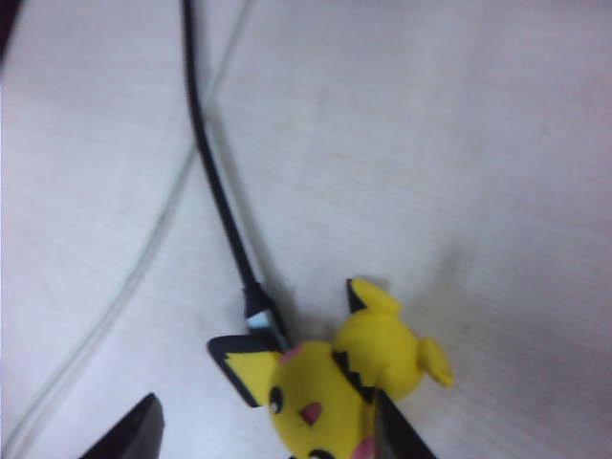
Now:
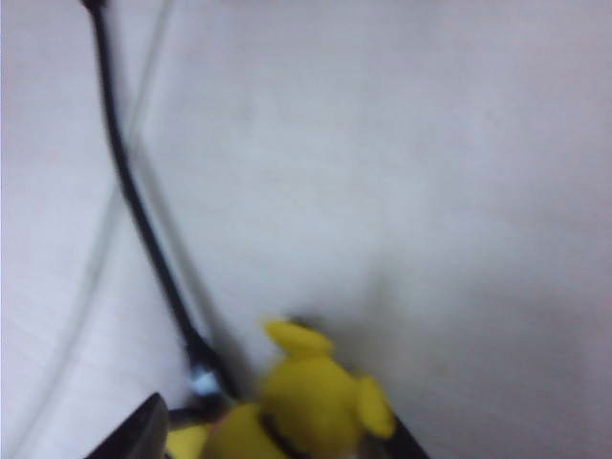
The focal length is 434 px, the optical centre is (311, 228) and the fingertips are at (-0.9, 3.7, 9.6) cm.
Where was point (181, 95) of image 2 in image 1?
[259, 75]
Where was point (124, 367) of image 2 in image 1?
[181, 301]
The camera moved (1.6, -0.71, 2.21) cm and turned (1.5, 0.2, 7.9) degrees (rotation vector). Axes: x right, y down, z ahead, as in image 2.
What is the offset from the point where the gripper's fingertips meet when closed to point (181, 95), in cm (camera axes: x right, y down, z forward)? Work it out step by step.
Same point in image 1: (259, 75)
Lens distortion: small
Corrected for the turn = (259, 75) rotated by (-1.5, -0.2, -7.9) degrees = (238, 96)
Shift in x = 238 − 181 = 57 px
Pixels from centre = 238 − 311 = -73 px
Depth = (focal length × move right − pixels from centre × move ahead) ÷ shift = (434 × 1.6 − (-73) × 2.21) ÷ 57 = (694.4 − (-161.33)) ÷ 57 = 855.73 ÷ 57 = 15.0 cm
Right of the camera = (x − centre x) × depth ÷ focal length = (181 − 311) × 15.0 ÷ 434 = -4.5 cm
Down from the camera = (y − centre y) × depth ÷ focal length = (95 − 228) × 15.0 ÷ 434 = -4.6 cm
Offset = (right, down, depth) − fingertips = (-4.5, -4.6, 15.0) − (-0.9, 3.7, 9.6) = (-3.6, -8.3, 5.4) cm
Between the fingers? no
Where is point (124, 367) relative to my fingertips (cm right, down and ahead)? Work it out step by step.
Same point in image 1: (181, 301)
Lens distortion: small
Corrected for the turn = (181, 301) rotated by (-1.5, -0.2, -7.9) degrees = (191, 330)
Shift in x = 191 − 124 = 67 px
Pixels from centre = 191 − 311 = -120 px
Depth = (focal length × move right − pixels from centre × move ahead) ÷ shift = (434 × 1.6 − (-120) × 2.21) ÷ 67 = (694.4 − (-265.2)) ÷ 67 = 959.6 ÷ 67 = 14.3 cm
Right of the camera = (x − centre x) × depth ÷ focal length = (124 − 311) × 14.3 ÷ 434 = -6.2 cm
Down from the camera = (y − centre y) × depth ÷ focal length = (367 − 228) × 14.3 ÷ 434 = 4.6 cm
Offset = (right, down, depth) − fingertips = (-6.2, 4.6, 14.3) − (-0.9, 3.7, 9.6) = (-5.3, 0.9, 4.7) cm
Between the fingers? no
